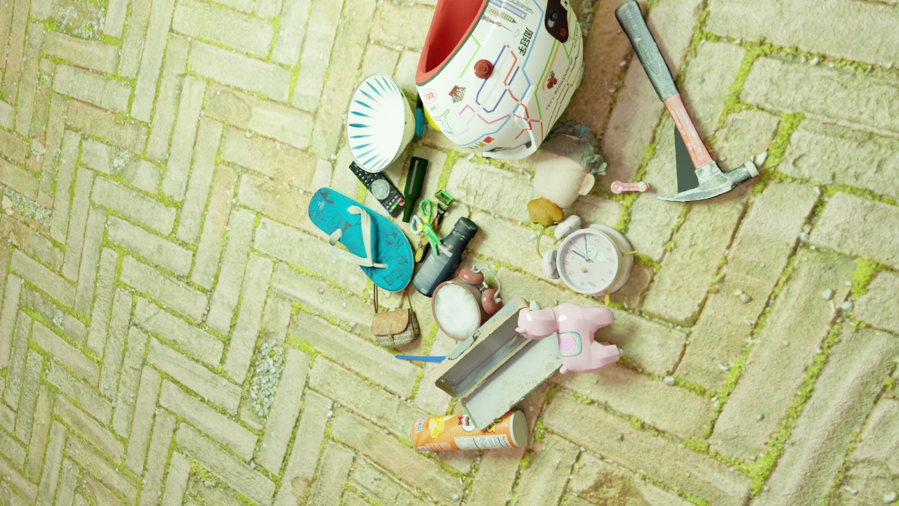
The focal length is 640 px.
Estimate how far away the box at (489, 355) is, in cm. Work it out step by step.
Edges: (466, 411), (556, 333)
Real span across the view ≈ 20.2 cm
Span in the image = √((556 − 466)² + (411 − 333)²) = 119 px
Depth = focal length × real span ÷ span in the image = 640 × 20.2 ÷ 119 = 108.6 cm
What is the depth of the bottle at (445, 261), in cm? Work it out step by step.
Edges: (471, 220), (419, 293)
Real span across the view ≈ 16.1 cm
Span in the image = √((471 − 419)² + (293 − 220)²) = 90 px
Depth = focal length × real span ÷ span in the image = 640 × 16.1 ÷ 90 = 114.5 cm
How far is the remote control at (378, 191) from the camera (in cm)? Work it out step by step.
Edges: (352, 161), (399, 214)
Real span across the view ≈ 13.7 cm
Span in the image = √((399 − 352)² + (214 − 161)²) = 71 px
Depth = focal length × real span ÷ span in the image = 640 × 13.7 ÷ 71 = 123.5 cm
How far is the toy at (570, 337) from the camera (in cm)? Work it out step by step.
Edges: (517, 321), (614, 320)
Real span across the view ≈ 15.4 cm
Span in the image = √((614 − 517)² + (321 − 320)²) = 97 px
Depth = focal length × real span ÷ span in the image = 640 × 15.4 ÷ 97 = 101.6 cm
